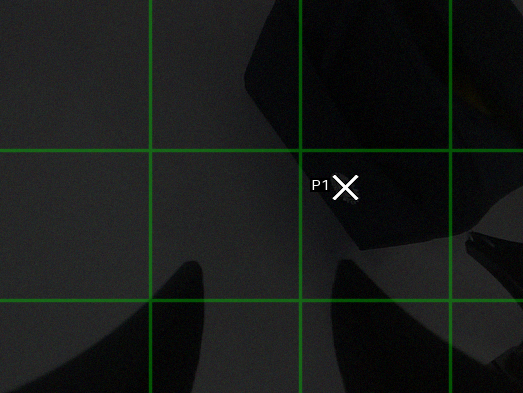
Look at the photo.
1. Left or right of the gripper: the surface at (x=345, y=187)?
right
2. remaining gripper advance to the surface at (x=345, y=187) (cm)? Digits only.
21.5
